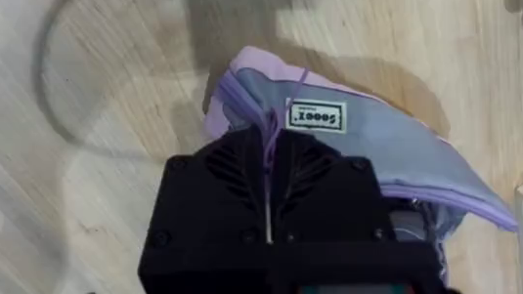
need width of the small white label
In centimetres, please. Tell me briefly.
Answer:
1.9 cm or so.
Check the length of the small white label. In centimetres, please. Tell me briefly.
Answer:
Roughly 3.6 cm.
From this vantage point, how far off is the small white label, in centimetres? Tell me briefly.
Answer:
The small white label sits about 21.1 cm away.
